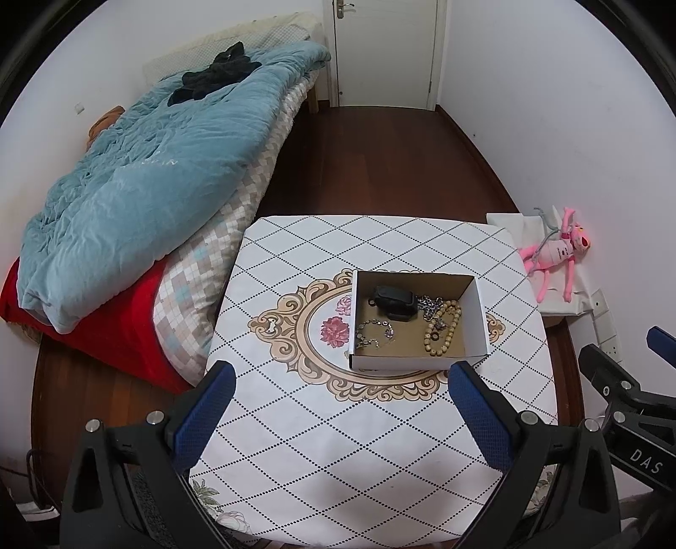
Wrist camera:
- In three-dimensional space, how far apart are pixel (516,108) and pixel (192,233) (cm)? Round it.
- 144 cm
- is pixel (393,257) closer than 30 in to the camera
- yes
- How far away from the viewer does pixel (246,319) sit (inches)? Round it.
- 16 in
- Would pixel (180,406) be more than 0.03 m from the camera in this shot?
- yes
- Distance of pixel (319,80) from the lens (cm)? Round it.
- 163 cm
